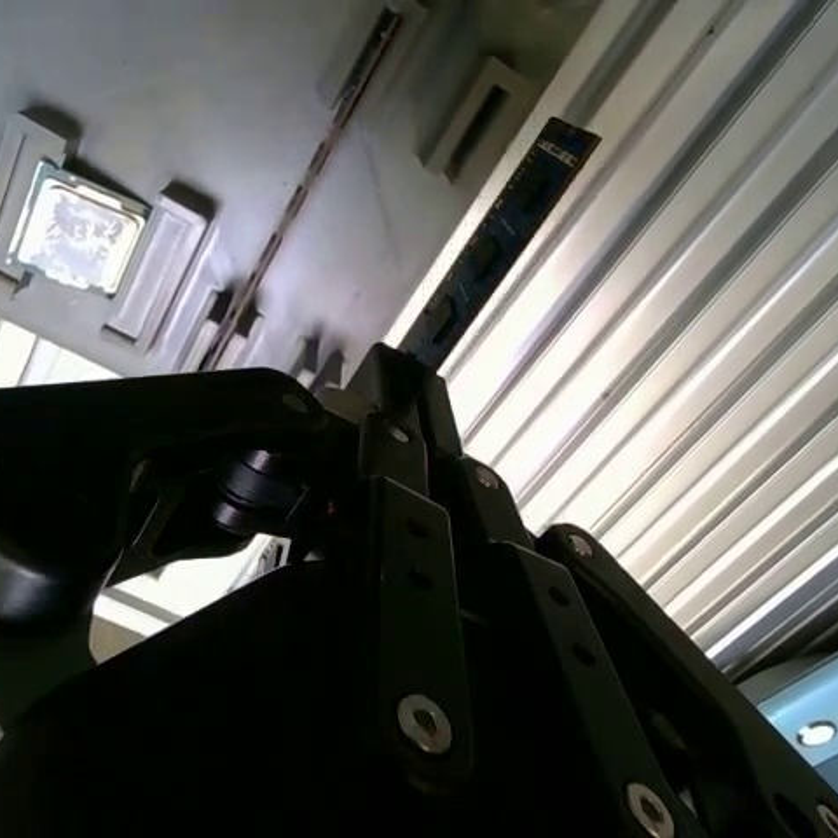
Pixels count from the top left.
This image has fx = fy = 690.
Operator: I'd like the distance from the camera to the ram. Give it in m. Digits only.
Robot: 0.139
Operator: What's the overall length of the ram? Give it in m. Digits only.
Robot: 0.056
